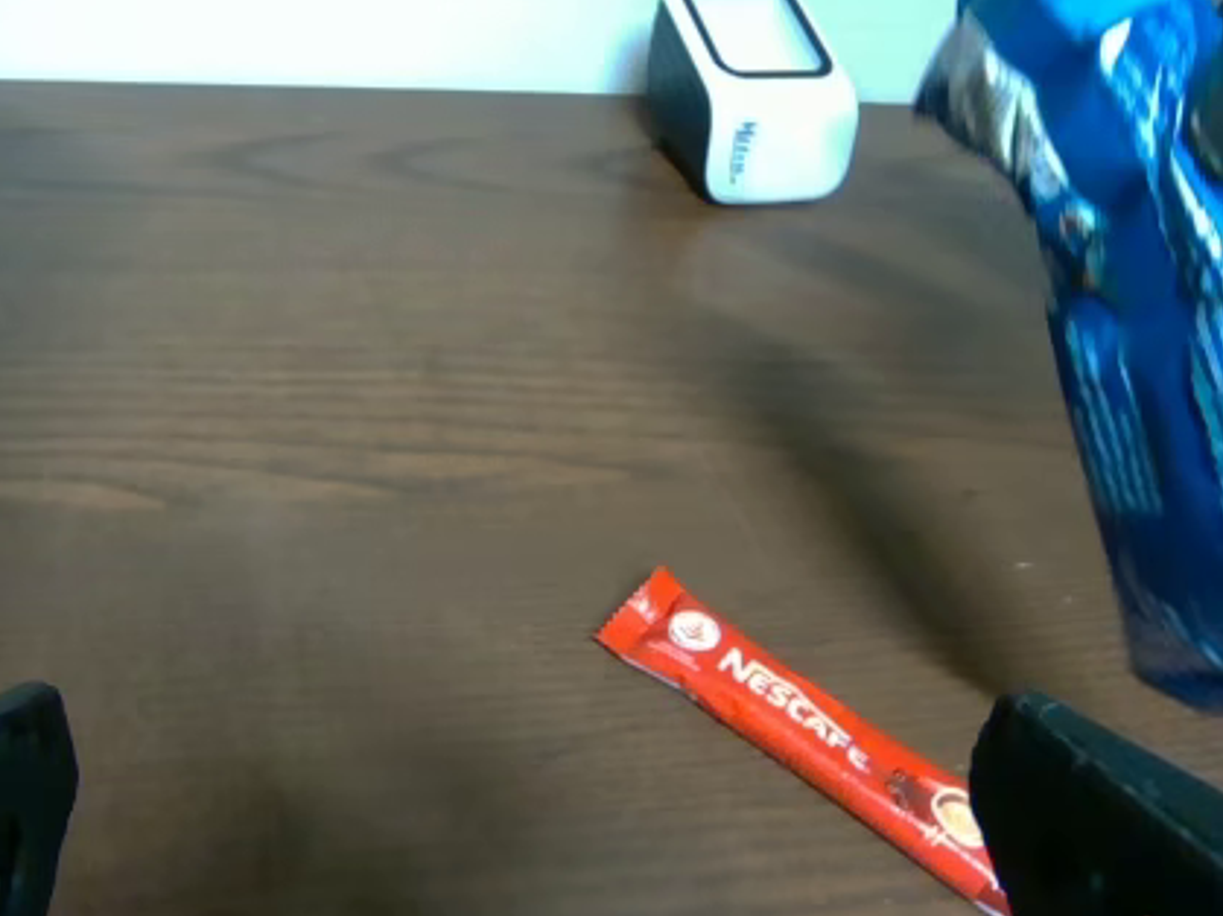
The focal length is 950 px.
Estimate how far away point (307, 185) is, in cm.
48.7
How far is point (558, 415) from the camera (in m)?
0.37
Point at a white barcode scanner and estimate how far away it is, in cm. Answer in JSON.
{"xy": [754, 109], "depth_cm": 48.1}
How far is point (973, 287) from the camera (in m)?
0.48
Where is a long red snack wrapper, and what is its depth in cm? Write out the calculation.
Pixel: (664, 634)
Edges: (803, 778), (848, 713)
Size in pixels = sqrt((848 - 803)**2 + (778 - 713)**2) = 79 px
True size ~ 2.3 cm
Depth = focal length * true size / size in pixels = 950 * 2.3 / 79 = 27.7 cm
